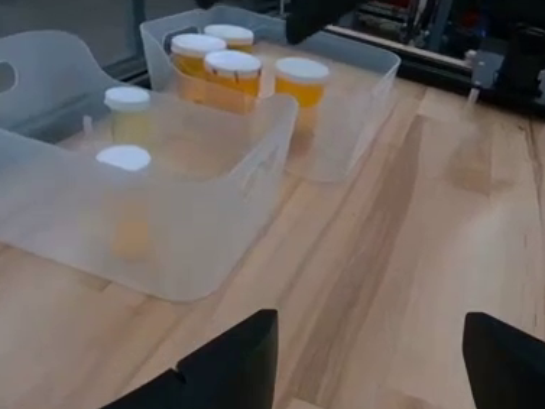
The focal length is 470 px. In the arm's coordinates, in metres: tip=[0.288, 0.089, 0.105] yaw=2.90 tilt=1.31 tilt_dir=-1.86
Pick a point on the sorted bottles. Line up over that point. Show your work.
Sorted bottles: at (232, 71)
Going straight down, the gripper lands: below the image
Offset right in the image ≈ -0.089 m
Offset up in the image ≈ 0.297 m
Image right, in the arm's axes = (cos(yaw), sin(yaw)) = (cos(2.90), sin(2.90)) = (-0.971, 0.239)
Image up, in the arm's axes = (-sin(yaw), cos(yaw)) = (-0.239, -0.971)
Move = offset right × image right + offset up × image up = -0.089 × (-0.971, 0.239) + 0.297 × (-0.239, -0.971) = (0.015, -0.310) m
Target = tip + move = (0.288, 0.089) + (0.015, -0.310) = (0.303, -0.221) m
Distance to move = √(0.015² + (-0.310)²) = 0.310 m
Lined up before moving (within 0.02 m)? 0.310 ≥ 0.02, so no
